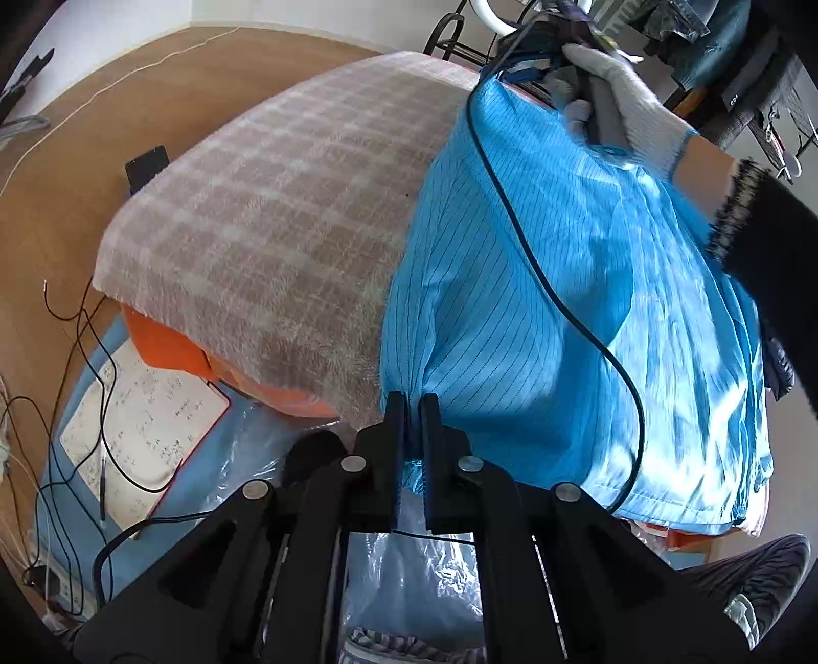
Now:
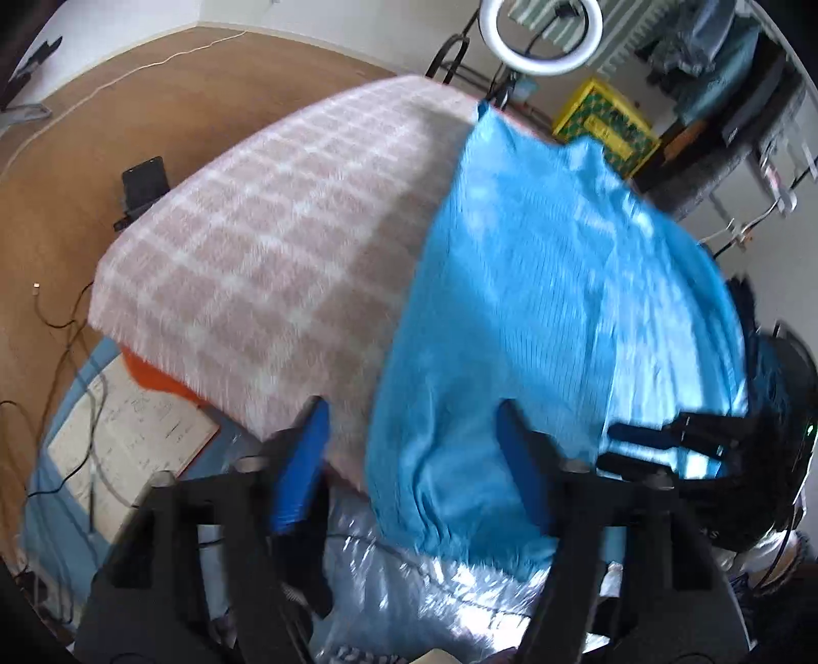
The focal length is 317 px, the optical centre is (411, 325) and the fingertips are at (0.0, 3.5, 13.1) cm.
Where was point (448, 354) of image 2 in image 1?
[452, 279]
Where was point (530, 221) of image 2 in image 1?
[531, 174]
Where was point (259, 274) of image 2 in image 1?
[257, 223]
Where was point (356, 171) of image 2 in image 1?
[353, 132]
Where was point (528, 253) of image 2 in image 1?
[529, 201]
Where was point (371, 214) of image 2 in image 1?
[369, 166]
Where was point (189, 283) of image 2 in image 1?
[189, 237]
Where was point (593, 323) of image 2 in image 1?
[600, 266]
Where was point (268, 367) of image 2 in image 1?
[264, 303]
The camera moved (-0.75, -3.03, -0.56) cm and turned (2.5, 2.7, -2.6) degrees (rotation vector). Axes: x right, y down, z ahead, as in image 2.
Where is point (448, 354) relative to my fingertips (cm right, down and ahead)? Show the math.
Same point in image 1: (452, 279)
Lens distortion: small
With the camera's turn undone = (452, 279) rotated by (-2.5, -2.7, 2.6) degrees = (438, 295)
Disparity in y = 295 - 354 = -59 px
Pixels from centre = 295 - 325 = -30 px
Depth = (focal length * move down - pixels from centre * move ahead) / disparity = (317 * (-3.03) - (-30) * (-0.56)) / (-59) = (-960.51 - 16.8) / (-59) = -977.31 / (-59) = 16.6 cm
Right of the camera = (x - centre x) * depth / focal length = (448 - 411) * 16.6 / 317 = 1.9 cm
Down from the camera = (y - centre y) * depth / focal length = (354 - 325) * 16.6 / 317 = 1.5 cm
From the fingertips = (right, down, depth) - fingertips = (1.9, 1.5, 16.6) - (0.0, 3.5, 13.1) = (1.9, -2.0, 3.5) cm
Would the fingertips close on that exact spot? no
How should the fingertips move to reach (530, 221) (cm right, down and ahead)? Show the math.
Same point in image 1: (531, 174)
Lens distortion: too large to triangulate
Depth by eye ≈ 27.9 cm
Right of the camera ≈ 11.6 cm
Down from the camera ≈ -10.0 cm
From the fingertips = (right, down, depth) - fingertips = (11.6, -10.0, 27.9) - (0.0, 3.5, 13.1) = (11.6, -13.5, 14.8) cm
Would the fingertips close on that exact spot? no
